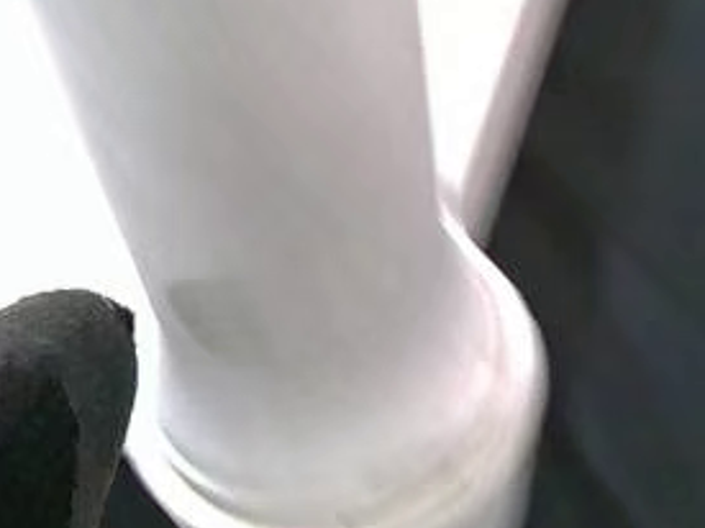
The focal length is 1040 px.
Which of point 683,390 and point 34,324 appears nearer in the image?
point 34,324

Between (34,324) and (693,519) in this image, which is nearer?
(34,324)

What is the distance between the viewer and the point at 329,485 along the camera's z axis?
123 mm

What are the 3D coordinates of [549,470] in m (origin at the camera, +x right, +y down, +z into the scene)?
(0.031, 0.032, 0.165)

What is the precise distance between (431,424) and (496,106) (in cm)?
8.1

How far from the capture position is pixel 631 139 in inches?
7.98

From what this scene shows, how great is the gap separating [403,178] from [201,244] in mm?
24

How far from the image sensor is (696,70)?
21.2cm

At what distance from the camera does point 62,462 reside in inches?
3.23

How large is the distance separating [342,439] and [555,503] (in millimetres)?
54

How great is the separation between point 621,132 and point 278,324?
116mm

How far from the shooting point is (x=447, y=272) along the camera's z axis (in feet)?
0.405

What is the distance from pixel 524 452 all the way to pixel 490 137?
7.1 cm

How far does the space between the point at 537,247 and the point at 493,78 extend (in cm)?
3.2

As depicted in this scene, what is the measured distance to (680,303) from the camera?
0.591ft

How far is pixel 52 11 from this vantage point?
0.275ft

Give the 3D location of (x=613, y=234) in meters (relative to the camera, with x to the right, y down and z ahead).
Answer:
(0.048, -0.006, 0.190)

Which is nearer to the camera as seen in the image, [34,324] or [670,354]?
[34,324]

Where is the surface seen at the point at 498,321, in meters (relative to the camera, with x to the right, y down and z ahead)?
(0.020, 0.008, 0.140)

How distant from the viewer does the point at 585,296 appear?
0.601 ft

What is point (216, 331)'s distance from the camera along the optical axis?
11.1 centimetres
